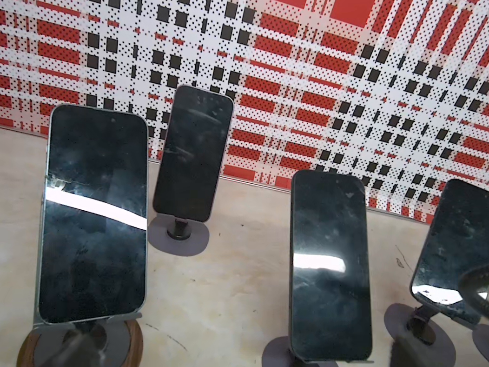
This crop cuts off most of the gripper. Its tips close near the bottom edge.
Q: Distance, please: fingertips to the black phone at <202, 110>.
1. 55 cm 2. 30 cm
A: 2
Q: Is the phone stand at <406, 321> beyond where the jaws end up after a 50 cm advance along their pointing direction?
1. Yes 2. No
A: 2
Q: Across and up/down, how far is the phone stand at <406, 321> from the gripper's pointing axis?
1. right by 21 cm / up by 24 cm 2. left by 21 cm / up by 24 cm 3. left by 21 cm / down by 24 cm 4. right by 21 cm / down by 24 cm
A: 4
